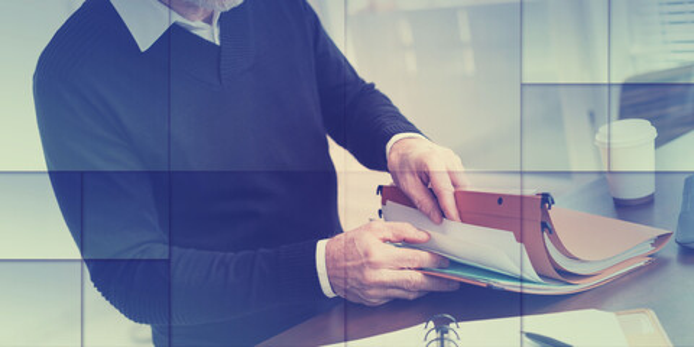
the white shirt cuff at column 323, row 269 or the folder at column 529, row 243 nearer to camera the folder
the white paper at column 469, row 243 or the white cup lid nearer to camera the white paper
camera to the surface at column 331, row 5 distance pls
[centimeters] approx. 123.5 cm
